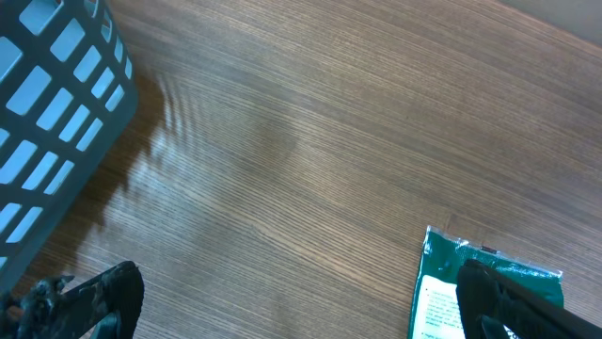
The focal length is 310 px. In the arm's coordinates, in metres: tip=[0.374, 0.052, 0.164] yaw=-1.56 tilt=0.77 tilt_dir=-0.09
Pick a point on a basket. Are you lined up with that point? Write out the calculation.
Basket: at (68, 88)
Spot straight below the gripper: (279, 270)
Offset right in the picture ≈ -0.136 m
Offset up in the picture ≈ 0.105 m
Picture right, in the arm's axes = (cos(yaw), sin(yaw)) = (cos(-1.56), sin(-1.56)) = (0.011, -1.000)
Picture up, in the arm's axes = (-sin(yaw), cos(yaw)) = (1.000, 0.011)
Move = offset right × picture right + offset up × picture up = -0.136 × (0.011, -1.000) + 0.105 × (1.000, 0.011) = (0.104, 0.137) m
Target = tip + move = (0.374, 0.052) + (0.104, 0.137) = (0.478, 0.189) m
Distance to move = √(0.104² + 0.137²) = 0.172 m
Lined up (within 0.02 m)? 0.172 ≥ 0.02, so no
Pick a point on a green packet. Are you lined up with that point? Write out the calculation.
Green packet: at (435, 324)
Spot straight below the gripper: (279, 270)
Offset right in the picture ≈ 0.134 m
Offset up in the picture ≈ -0.042 m
Picture right, in the arm's axes = (cos(yaw), sin(yaw)) = (cos(-1.56), sin(-1.56)) = (0.011, -1.000)
Picture up, in the arm's axes = (-sin(yaw), cos(yaw)) = (1.000, 0.011)
Move = offset right × picture right + offset up × picture up = 0.134 × (0.011, -1.000) + (-0.042) × (1.000, 0.011) = (-0.041, -0.134) m
Target = tip + move = (0.374, 0.052) + (-0.041, -0.134) = (0.333, -0.082) m
Distance to move = √((-0.041)² + (-0.134)²) = 0.140 m
Lined up (within 0.02 m)? 0.140 ≥ 0.02, so no
